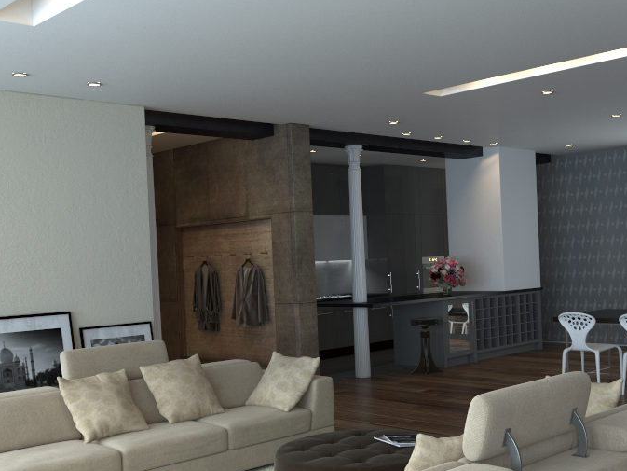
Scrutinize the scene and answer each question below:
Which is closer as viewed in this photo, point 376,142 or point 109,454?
point 109,454

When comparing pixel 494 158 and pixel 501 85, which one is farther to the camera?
pixel 494 158

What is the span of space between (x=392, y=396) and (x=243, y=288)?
223cm

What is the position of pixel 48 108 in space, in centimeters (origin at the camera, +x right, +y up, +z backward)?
(-226, 108, -729)

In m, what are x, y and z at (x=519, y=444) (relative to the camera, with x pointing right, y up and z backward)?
(0.83, -0.85, -3.28)

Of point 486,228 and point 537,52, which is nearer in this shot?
point 537,52

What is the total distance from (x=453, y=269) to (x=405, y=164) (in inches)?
116

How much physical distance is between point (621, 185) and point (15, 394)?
31.3 ft

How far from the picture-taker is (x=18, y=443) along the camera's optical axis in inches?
207

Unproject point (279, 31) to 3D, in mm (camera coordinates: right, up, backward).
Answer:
(-222, 1334, -5488)

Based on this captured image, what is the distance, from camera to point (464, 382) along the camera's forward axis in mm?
9417

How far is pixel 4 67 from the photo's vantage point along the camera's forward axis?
6.28m

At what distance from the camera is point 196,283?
10560 mm

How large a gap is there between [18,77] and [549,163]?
8893mm

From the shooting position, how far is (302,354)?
9030 millimetres

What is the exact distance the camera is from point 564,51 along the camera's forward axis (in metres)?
6.23

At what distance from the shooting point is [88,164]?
24.6ft

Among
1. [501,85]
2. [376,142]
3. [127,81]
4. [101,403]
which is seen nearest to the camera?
[101,403]

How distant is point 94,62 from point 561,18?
10.9 ft

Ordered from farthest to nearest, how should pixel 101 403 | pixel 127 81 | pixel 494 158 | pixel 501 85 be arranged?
pixel 494 158 > pixel 501 85 > pixel 127 81 > pixel 101 403

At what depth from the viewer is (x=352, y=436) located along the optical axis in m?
5.18

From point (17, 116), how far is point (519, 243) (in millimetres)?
7365

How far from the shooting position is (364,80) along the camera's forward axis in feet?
23.2
